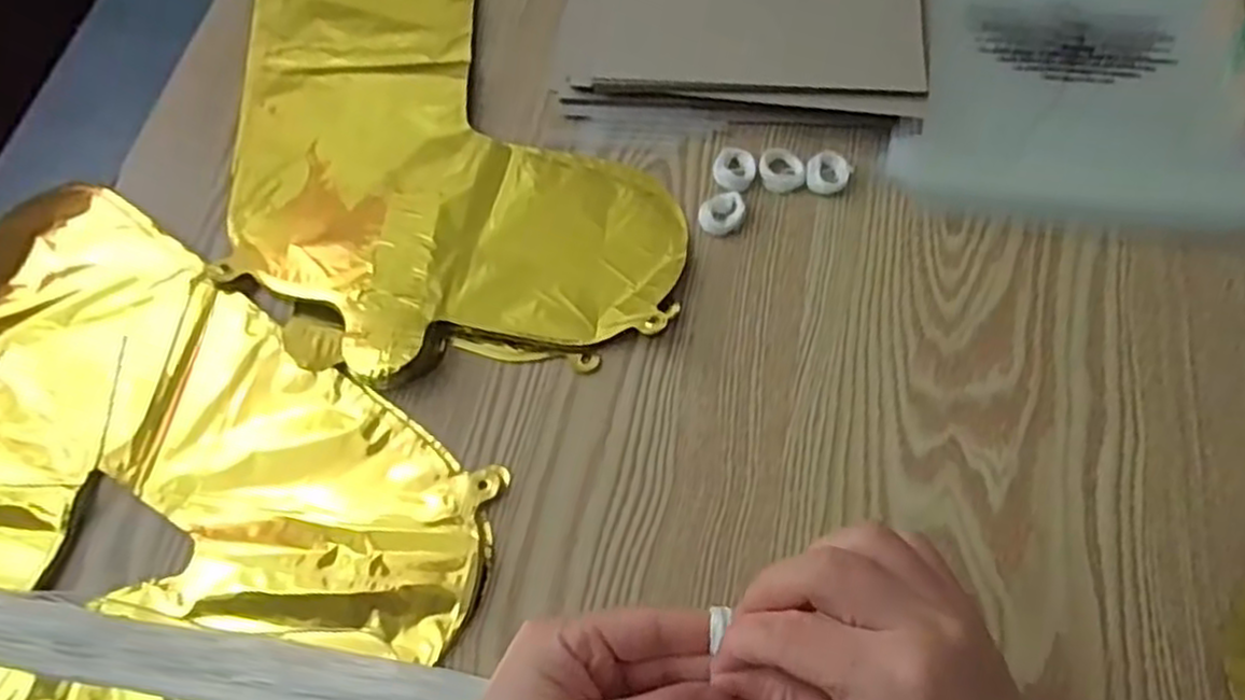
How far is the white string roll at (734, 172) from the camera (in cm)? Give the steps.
Edges: (734, 147), (735, 192)
Actual span ≈ 2.5 cm
Apparent span = √((735 − 734)² + (192 − 147)²) = 45 px
Focal length ≈ 780 px
Distance = focal length × actual span / apparent span = 780 × 2.5 / 45 = 43.3 cm
